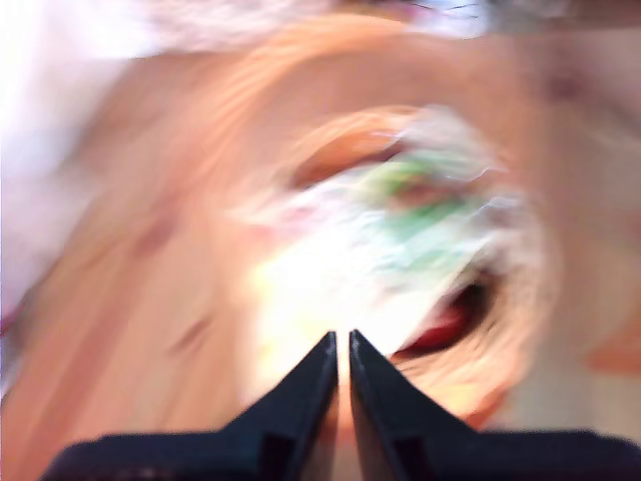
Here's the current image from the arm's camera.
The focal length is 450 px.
<question>Quick one: depth of the spot at pixel 600,57? A rough figure will do. Say it as you would aloud.</question>
<answer>forty-nine centimetres</answer>
<question>Quick one: depth of the spot at pixel 100,298? A rough figure will do. Say it as you would aloud.</question>
<answer>forty-nine centimetres</answer>
<question>Quick one: depth of the spot at pixel 376,353? A rough figure will do. Say it as you would aloud.</question>
<answer>eleven centimetres</answer>
<question>Quick one: depth of the spot at pixel 48,325? A rough figure will do. Say it as you would aloud.</question>
<answer>forty-eight centimetres</answer>
<question>Quick one: depth of the spot at pixel 236,398? A rough figure will do. Say it as you would aloud.</question>
<answer>thirty-eight centimetres</answer>
